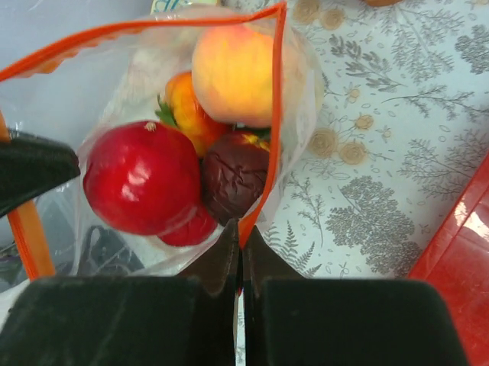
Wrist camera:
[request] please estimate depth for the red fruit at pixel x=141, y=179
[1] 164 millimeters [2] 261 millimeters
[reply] [1] 164 millimeters
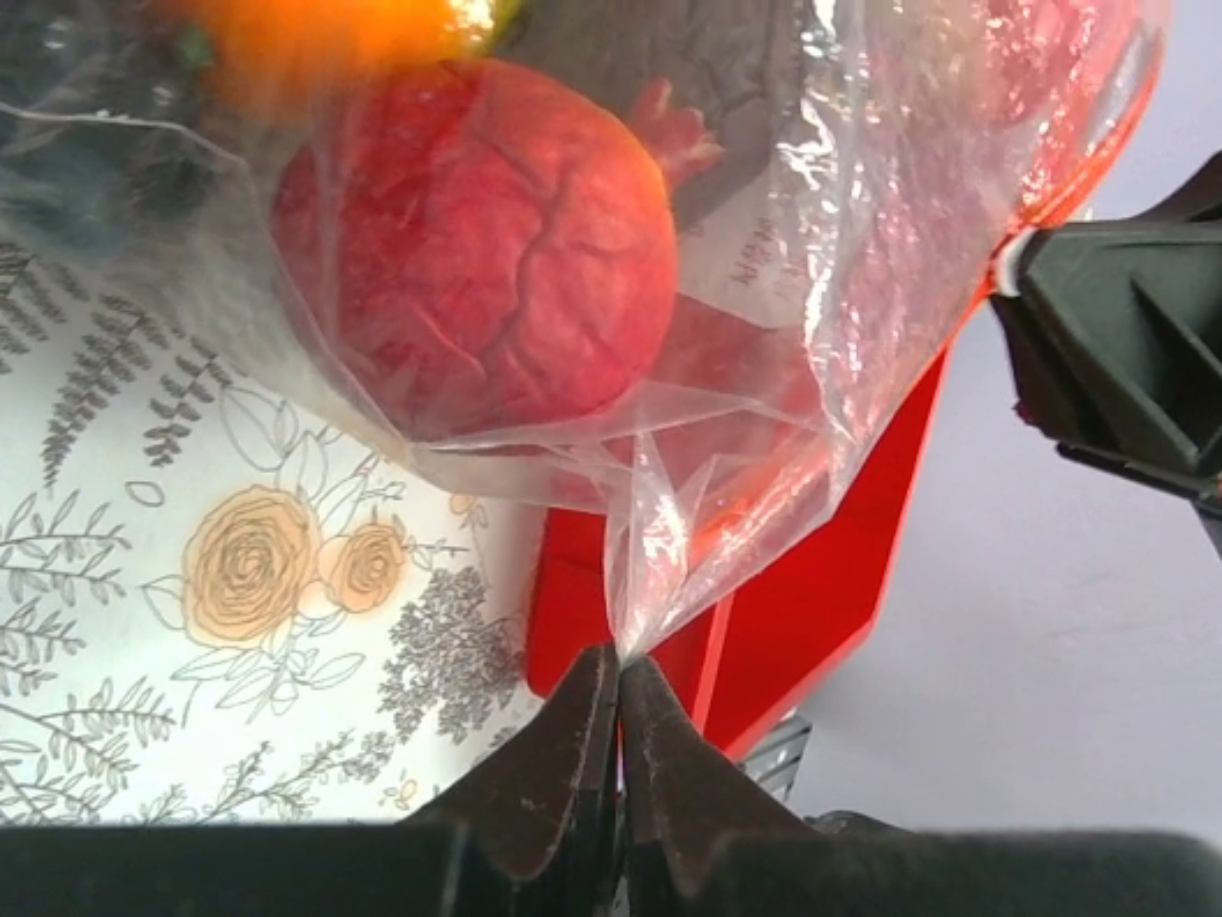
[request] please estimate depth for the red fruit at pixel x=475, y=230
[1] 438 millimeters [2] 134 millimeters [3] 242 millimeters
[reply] [2] 134 millimeters
